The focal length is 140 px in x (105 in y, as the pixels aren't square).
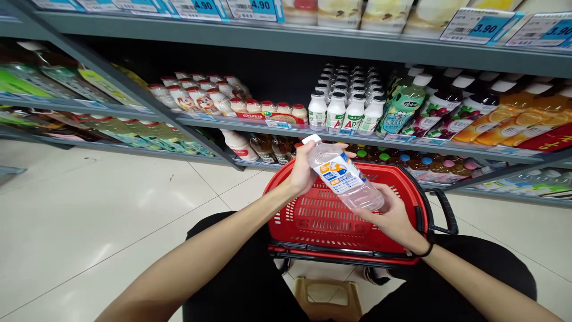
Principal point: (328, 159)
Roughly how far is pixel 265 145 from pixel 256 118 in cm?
22.8

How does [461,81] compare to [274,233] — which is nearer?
[461,81]

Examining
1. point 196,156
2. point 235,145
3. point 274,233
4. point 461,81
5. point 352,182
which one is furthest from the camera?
point 196,156

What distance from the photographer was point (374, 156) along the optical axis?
0.68 metres

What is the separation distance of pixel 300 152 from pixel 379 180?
17.92 inches

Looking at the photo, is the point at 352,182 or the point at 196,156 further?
the point at 196,156

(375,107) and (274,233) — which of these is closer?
(375,107)

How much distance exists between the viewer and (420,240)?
0.752 ft

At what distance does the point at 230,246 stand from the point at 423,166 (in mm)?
711

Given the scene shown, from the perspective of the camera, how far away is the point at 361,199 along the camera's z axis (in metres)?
0.23

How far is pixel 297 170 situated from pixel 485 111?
17.08 inches

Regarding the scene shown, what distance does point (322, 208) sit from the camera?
72.9cm

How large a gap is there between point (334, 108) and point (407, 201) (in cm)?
45.1

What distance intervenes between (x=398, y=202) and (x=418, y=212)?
0.835ft

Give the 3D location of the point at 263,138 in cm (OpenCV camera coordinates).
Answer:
(-27.3, -11.9, 60.1)

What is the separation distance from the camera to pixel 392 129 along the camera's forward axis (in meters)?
0.40

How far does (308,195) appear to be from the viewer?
2.437 feet

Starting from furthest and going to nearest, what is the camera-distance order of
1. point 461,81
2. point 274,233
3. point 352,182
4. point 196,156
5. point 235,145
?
point 196,156 → point 235,145 → point 274,233 → point 461,81 → point 352,182

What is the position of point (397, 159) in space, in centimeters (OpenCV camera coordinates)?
(31.5, -0.3, 64.5)

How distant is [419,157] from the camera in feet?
2.14

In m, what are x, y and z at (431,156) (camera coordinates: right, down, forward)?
(0.519, -0.023, 0.710)

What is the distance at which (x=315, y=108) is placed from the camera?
365 millimetres

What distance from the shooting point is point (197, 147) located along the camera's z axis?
0.69 metres
